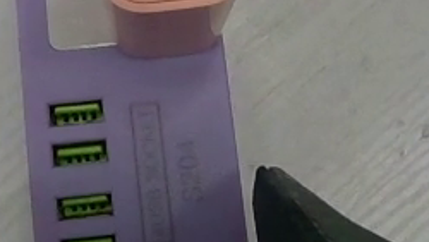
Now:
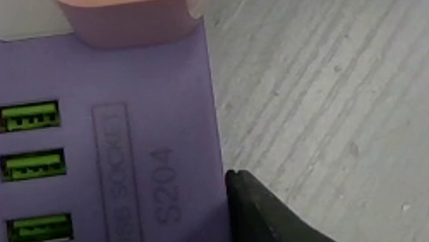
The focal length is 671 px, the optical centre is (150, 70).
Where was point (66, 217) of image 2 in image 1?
moved
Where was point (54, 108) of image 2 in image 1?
moved
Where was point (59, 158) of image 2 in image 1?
moved
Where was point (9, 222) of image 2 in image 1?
moved
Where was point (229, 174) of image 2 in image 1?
on the gripper
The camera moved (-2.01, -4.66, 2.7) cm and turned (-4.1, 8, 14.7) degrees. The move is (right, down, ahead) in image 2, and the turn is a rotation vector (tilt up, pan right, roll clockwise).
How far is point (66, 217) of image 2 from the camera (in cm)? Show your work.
Same point in image 1: it moved, so can't triangulate
Depth by eye: about 12.2 cm
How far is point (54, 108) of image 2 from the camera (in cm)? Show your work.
Same point in image 1: it moved, so can't triangulate
Depth by eye: about 12.2 cm
